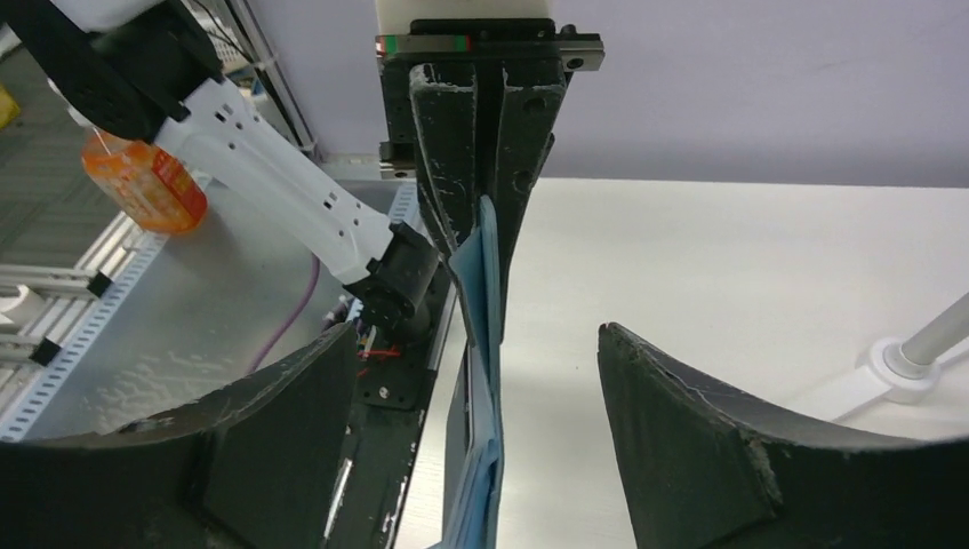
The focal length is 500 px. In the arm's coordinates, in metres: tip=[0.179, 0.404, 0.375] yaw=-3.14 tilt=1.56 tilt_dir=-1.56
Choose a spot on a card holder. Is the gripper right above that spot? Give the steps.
Card holder: pixel (486, 342)
Going straight down, the gripper lands: below the image
Error right in the image ≈ 0.001 m
Error up in the image ≈ 0.004 m
Image right, in the arm's axes = (cos(yaw), sin(yaw)) = (cos(-3.14), sin(-3.14)) = (-1.000, -0.002)
Image up, in the arm's axes = (-sin(yaw), cos(yaw)) = (0.002, -1.000)
Move = error right × image right + error up × image up = 0.001 × (-1.000, -0.002) + 0.004 × (0.002, -1.000) = (-0.001, -0.004) m
Target = tip + move = (0.179, 0.404) + (-0.001, -0.004) = (0.178, 0.400) m
Length of the move = √((-0.001)² + (-0.004)²) = 0.004 m
Lined up (within 0.02 m)? 0.004 < 0.02, so yes
